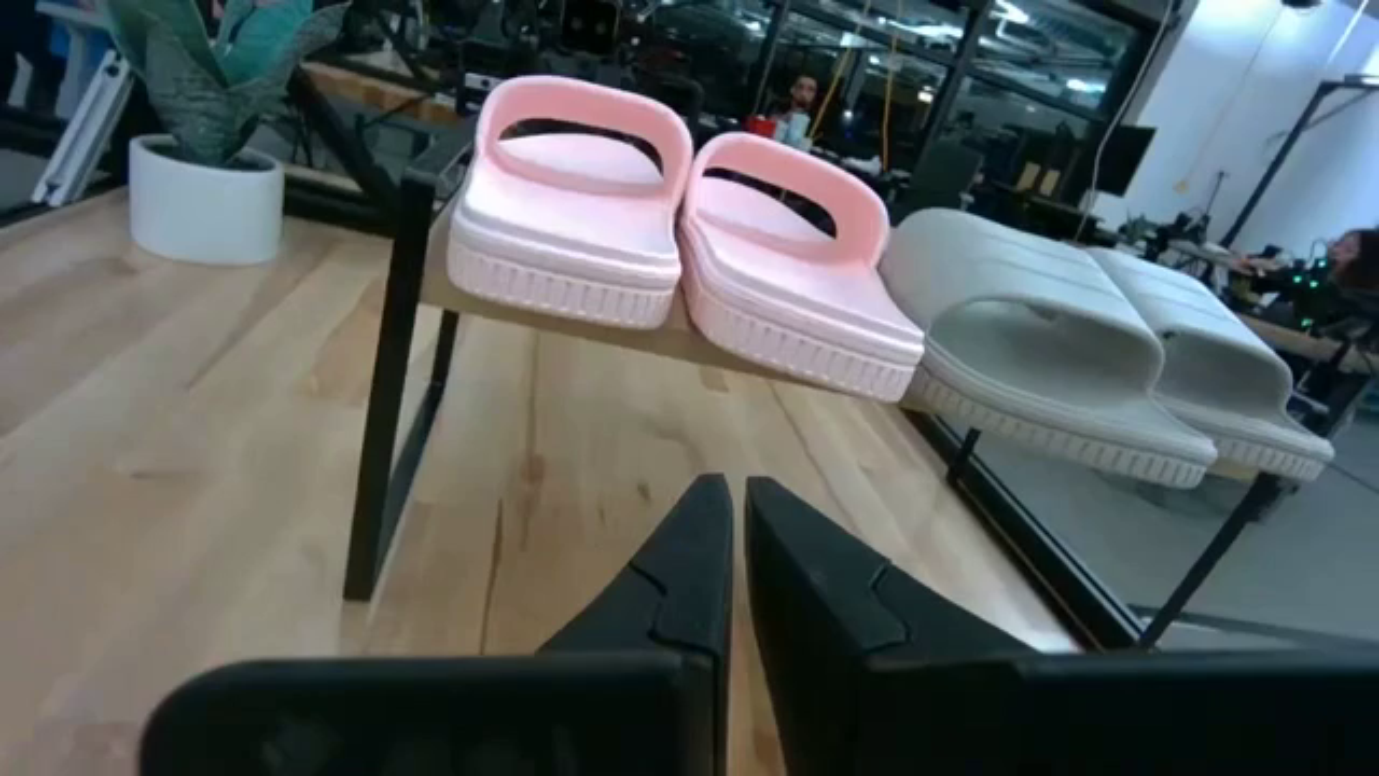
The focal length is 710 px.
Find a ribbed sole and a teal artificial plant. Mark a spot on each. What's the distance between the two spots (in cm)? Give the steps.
Ribbed sole: pixel (496, 279), depth: about 20.3 cm
Teal artificial plant: pixel (212, 78), depth: about 47.9 cm
Offset in the image plane: about 32.5 cm
Depth offset = 47.9 - 20.3 = 27.6 cm
Total distance = sqrt(offset in the image plane^2 + depth offset^2) = sqrt(32.5^2 + 27.6^2) = 42.6 cm
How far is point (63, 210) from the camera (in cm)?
54.8
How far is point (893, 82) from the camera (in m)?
4.462
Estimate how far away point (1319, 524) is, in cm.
325.6
